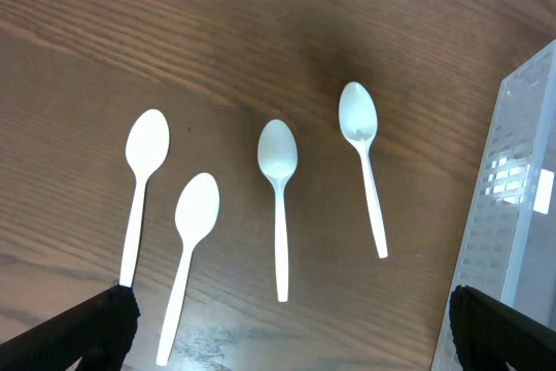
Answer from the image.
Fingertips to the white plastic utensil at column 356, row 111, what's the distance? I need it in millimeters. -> About 259mm.
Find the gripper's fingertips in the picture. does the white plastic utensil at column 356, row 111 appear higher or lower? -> Higher.
